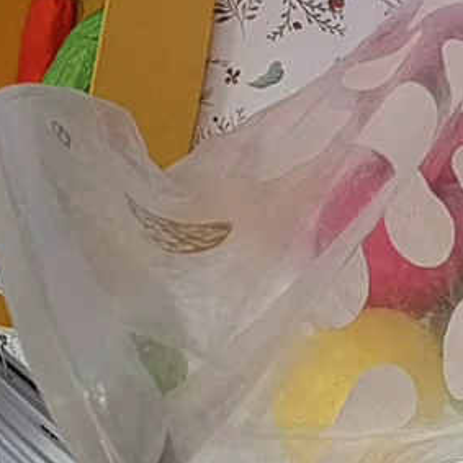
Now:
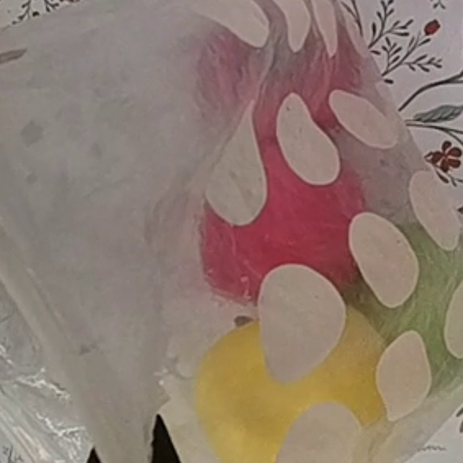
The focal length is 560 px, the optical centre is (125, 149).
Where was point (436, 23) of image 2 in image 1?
out of view
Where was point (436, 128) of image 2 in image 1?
out of view
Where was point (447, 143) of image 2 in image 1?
out of view
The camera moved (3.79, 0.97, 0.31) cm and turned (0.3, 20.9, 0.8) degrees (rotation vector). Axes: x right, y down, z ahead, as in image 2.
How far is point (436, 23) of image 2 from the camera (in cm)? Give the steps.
Same point in image 1: out of view, so can't triangulate
Depth ≈ 25.9 cm
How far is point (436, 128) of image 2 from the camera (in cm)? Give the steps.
Same point in image 1: out of view, so can't triangulate
Depth ≈ 25.7 cm
